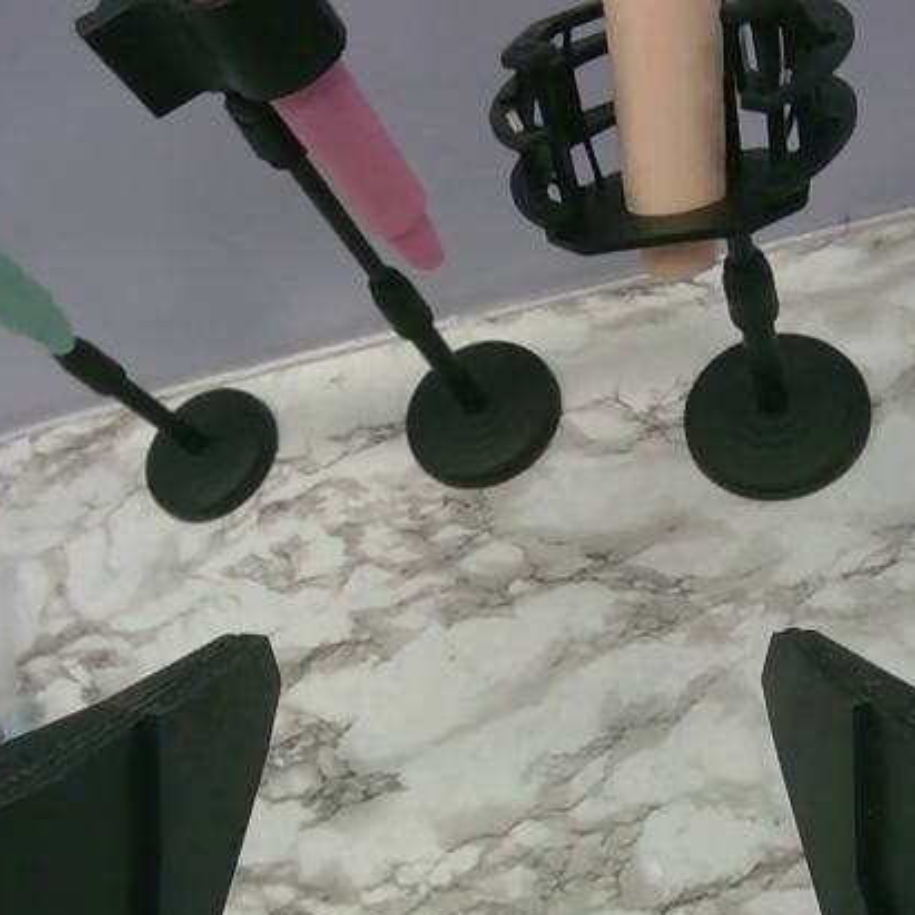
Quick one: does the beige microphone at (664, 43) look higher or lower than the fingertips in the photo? The beige microphone at (664, 43) is higher in the photo.
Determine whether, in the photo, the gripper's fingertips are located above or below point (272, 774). The gripper's fingertips appear above point (272, 774) in the photo.
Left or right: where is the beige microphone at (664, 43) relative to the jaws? With respect to the fingers, the beige microphone at (664, 43) is located on the right.
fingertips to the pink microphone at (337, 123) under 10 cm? No
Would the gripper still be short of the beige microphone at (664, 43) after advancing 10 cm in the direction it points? Yes
